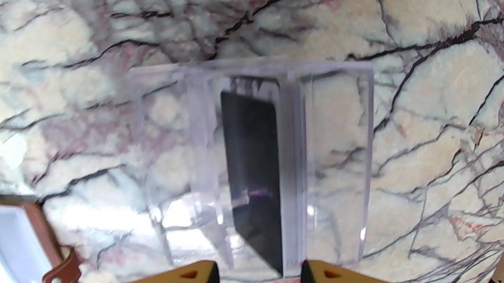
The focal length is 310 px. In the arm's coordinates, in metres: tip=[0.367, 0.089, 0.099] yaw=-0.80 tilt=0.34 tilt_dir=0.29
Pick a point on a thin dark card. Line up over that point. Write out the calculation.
Thin dark card: at (260, 132)
Going straight down, the gripper lands at: (242, 150)
Error right in the image ≈ 0.003 m
Error up in the image ≈ 0.028 m
Image right, in the arm's axes = (cos(yaw), sin(yaw)) = (cos(-0.80), sin(-0.80)) = (0.697, -0.717)
Image up, in the arm's axes = (-sin(yaw), cos(yaw)) = (0.717, 0.697)
Move = error right · image right + error up · image up = 0.003 · (0.697, -0.717) + 0.028 · (0.717, 0.697) = (0.022, 0.017) m
Target = tip + move = (0.367, 0.089) + (0.022, 0.017) = (0.389, 0.106) m
Distance to move = √(0.022² + 0.017²) = 0.028 m
Lined up before the move (within 0.02 m)? 0.028 ≥ 0.02, so no
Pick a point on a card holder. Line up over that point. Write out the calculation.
Card holder: at (33, 265)
Going straight down, the gripper lands at: (242, 150)
Error right in the image ≈ -0.182 m
Error up in the image ≈ -0.100 m
Image right, in the arm's axes = (cos(yaw), sin(yaw)) = (cos(-0.80), sin(-0.80)) = (0.697, -0.717)
Image up, in the arm's axes = (-sin(yaw), cos(yaw)) = (0.717, 0.697)
Move = error right · image right + error up · image up = -0.182 · (0.697, -0.717) + (-0.100) · (0.717, 0.697) = (-0.199, 0.061) m
Target = tip + move = (0.367, 0.089) + (-0.199, 0.061) = (0.168, 0.150) m
Distance to move = √((-0.199)² + 0.061²) = 0.208 m
Lined up before the move (within 0.02 m)? 0.208 ≥ 0.02, so no
